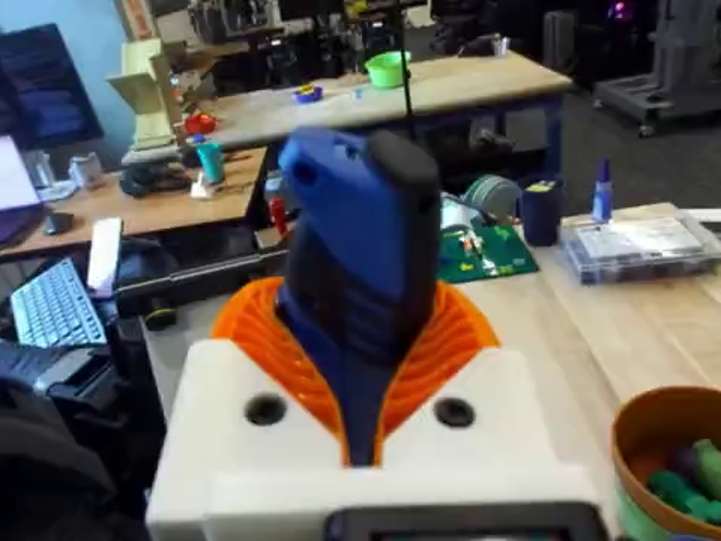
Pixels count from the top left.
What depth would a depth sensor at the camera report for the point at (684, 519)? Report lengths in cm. Somewhere near 38 centimetres.
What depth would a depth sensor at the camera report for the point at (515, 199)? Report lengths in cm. Somewhere near 126 centimetres.
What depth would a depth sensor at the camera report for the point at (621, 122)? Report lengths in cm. Somewhere near 368 centimetres.
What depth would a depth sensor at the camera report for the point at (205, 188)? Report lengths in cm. Somewhere near 165 centimetres.
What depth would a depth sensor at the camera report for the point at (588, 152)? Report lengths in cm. Somewhere near 332 centimetres.
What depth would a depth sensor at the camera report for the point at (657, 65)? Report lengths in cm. Somewhere near 372 centimetres.
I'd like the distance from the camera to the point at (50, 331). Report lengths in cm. I'd say 88 centimetres.
